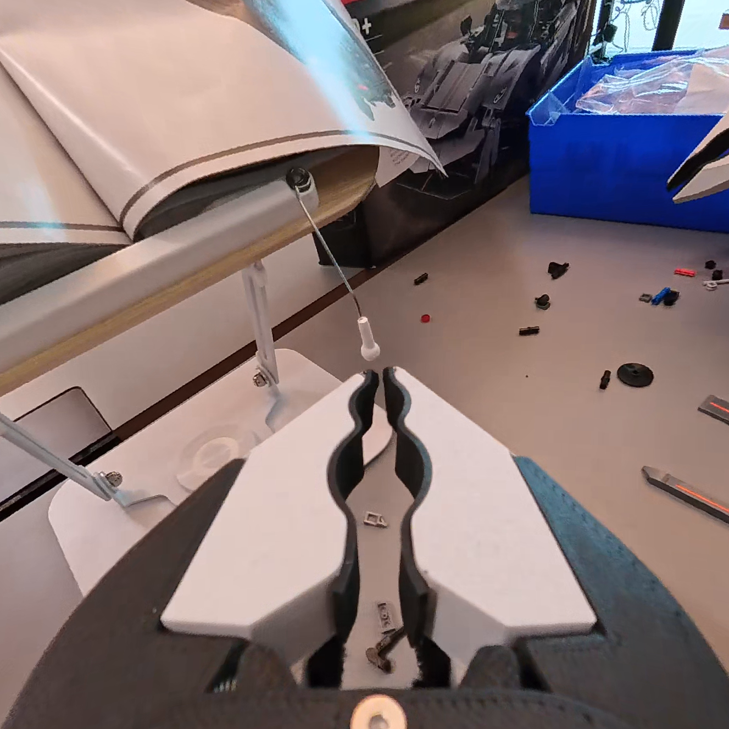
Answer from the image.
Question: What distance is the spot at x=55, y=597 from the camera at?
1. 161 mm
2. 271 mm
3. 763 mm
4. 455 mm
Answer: 2

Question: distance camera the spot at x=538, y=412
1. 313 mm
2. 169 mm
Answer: 1

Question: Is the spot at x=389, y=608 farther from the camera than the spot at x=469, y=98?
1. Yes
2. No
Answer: 2

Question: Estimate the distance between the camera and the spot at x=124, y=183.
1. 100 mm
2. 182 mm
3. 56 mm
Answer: 2

